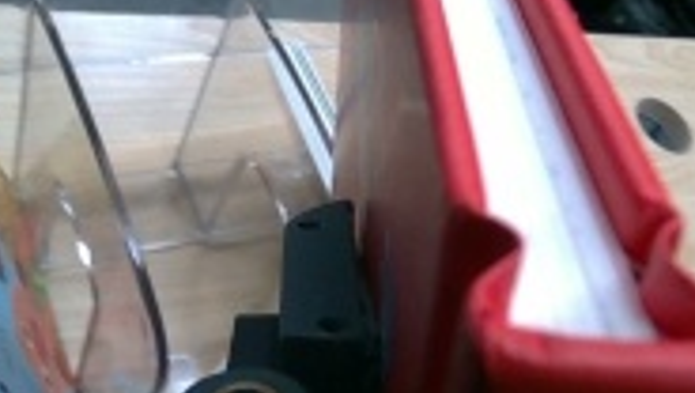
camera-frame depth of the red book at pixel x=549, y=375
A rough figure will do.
2 in
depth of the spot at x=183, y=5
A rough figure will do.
12 in
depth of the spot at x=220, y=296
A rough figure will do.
15 in
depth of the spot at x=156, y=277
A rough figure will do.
15 in
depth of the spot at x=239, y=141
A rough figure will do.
14 in
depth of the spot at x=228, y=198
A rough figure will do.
15 in
